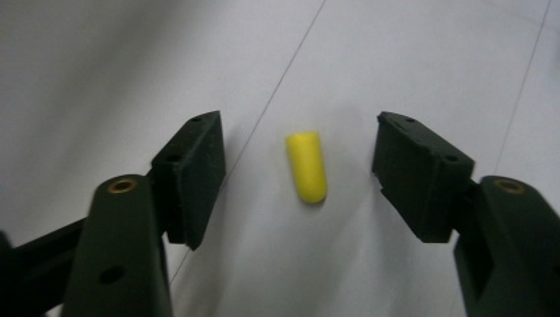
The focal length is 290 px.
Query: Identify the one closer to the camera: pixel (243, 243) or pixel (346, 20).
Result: pixel (243, 243)
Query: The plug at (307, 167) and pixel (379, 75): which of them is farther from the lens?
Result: pixel (379, 75)
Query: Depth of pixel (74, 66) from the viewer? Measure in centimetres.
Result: 11.5 cm
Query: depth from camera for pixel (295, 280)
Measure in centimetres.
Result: 10.0 cm
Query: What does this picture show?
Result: A small yellow cylindrical object lies on a pale surface marked with thin lines, between the two open black jaws of a gripper.
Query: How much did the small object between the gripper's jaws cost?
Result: The photo gives no way to tell what it cost.
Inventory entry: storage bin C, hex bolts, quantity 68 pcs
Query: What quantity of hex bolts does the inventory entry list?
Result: The entry lists 68 pcs of hex bolts.
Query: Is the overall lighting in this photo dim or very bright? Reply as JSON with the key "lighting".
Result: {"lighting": "dim"}
